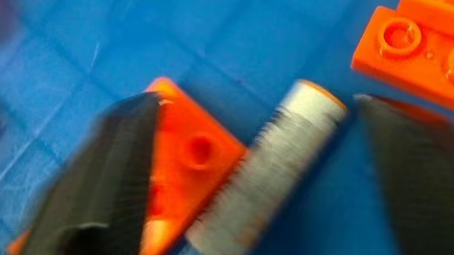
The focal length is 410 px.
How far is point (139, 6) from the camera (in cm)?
12.9
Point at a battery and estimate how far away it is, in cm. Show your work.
Location: (265, 171)
Edges: (243, 158), (291, 192)
Size in pixels = √((291 − 243)² + (192 − 158)²) = 59 px
Actual size ≈ 1.4 cm
Distance from the camera = focal length × actual size ÷ size in pixels = 410 × 1.4 ÷ 59 = 9.7 cm
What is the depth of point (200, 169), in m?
0.104
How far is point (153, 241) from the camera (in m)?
0.101
